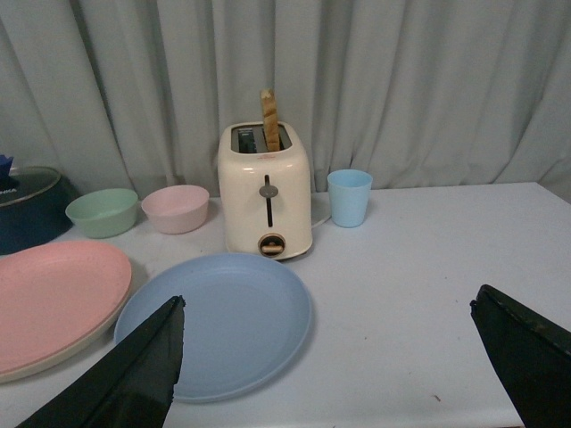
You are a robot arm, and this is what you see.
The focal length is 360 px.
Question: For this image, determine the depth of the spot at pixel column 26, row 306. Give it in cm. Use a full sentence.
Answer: The spot at pixel column 26, row 306 is at a depth of 46.3 centimeters.

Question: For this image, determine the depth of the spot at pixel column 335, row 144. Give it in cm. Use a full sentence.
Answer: The spot at pixel column 335, row 144 is at a depth of 67.8 centimeters.

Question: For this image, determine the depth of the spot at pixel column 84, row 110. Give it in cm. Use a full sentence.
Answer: The spot at pixel column 84, row 110 is at a depth of 59.9 centimeters.

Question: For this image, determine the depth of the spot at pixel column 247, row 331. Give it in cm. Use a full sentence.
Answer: The spot at pixel column 247, row 331 is at a depth of 42.0 centimeters.

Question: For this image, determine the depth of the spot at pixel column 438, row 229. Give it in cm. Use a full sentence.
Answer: The spot at pixel column 438, row 229 is at a depth of 61.3 centimeters.

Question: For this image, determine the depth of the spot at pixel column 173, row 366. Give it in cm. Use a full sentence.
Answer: The spot at pixel column 173, row 366 is at a depth of 9.1 centimeters.

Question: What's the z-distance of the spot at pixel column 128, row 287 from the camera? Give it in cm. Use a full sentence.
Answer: In camera coordinates, the spot at pixel column 128, row 287 has a depth of 45.6 centimeters.

